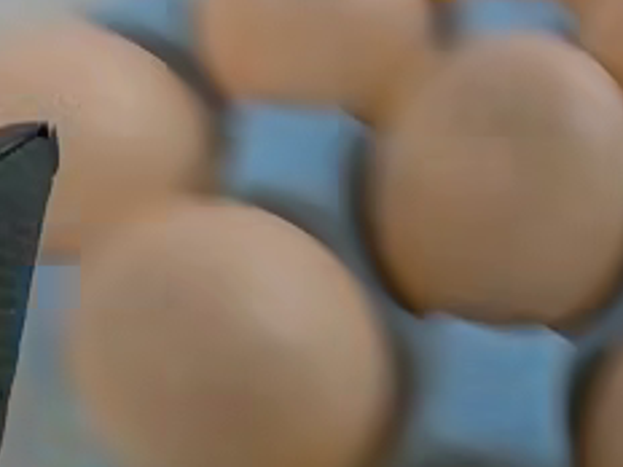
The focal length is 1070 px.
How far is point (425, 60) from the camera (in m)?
0.165
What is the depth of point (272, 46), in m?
0.155
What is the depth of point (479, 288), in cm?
13.4
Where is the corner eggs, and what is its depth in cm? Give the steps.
Pixel: (224, 358)
Opposite edges: (96, 440), (359, 283)
Size in pixels = sqrt((359 - 96)**2 + (440 - 283)**2) = 306 px
Real size ~ 3.6 cm
Distance = focal length * real size / size in pixels = 1070 * 3.6 / 306 = 12.6 cm
